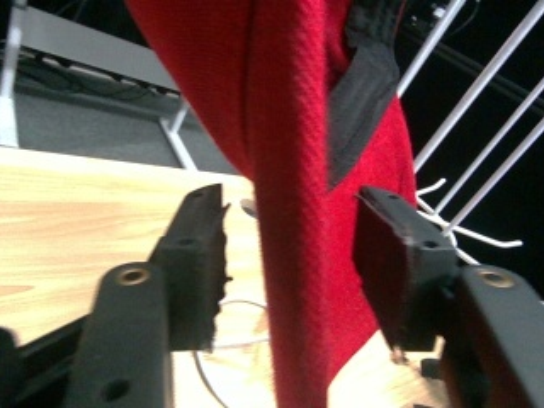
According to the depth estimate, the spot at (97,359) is 5.1 centimetres from the camera.
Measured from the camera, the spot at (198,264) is 7.2 centimetres away.
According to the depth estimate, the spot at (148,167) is 49.8 centimetres from the camera.
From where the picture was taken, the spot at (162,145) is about 168.5 centimetres away.
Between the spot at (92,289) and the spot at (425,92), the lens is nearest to the spot at (92,289).
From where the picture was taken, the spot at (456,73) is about 123.5 centimetres away.
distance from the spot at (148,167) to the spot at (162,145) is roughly 125.5 centimetres
